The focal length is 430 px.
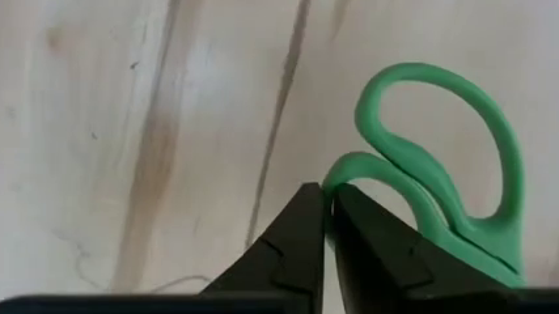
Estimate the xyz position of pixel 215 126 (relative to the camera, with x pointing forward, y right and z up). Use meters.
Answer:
(0.149, -0.022, 0.011)

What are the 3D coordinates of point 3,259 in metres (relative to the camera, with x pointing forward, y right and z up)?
(0.154, -0.097, -0.036)

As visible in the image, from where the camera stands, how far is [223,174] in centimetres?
15.2

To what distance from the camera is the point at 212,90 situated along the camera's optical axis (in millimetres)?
147

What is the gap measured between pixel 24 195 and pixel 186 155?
0.058 meters

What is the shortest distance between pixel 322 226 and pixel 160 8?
9.9 centimetres

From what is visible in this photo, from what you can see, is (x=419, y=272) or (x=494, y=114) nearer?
(x=419, y=272)

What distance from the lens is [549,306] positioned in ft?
0.110

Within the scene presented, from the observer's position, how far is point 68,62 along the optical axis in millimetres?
144

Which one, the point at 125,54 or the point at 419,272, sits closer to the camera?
the point at 419,272

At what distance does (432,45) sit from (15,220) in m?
0.159

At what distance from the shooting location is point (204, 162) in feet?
0.496

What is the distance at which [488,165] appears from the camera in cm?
15.6

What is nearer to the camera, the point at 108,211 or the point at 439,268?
the point at 439,268

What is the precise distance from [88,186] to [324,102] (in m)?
0.087

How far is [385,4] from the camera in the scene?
14.5cm

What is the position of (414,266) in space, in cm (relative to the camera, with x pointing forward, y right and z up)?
(6.5, 2.0, -1.6)

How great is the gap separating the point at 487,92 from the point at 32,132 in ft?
0.527

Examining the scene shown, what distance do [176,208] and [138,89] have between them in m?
0.043

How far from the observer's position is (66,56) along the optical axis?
14.3 centimetres

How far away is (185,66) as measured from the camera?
145 millimetres
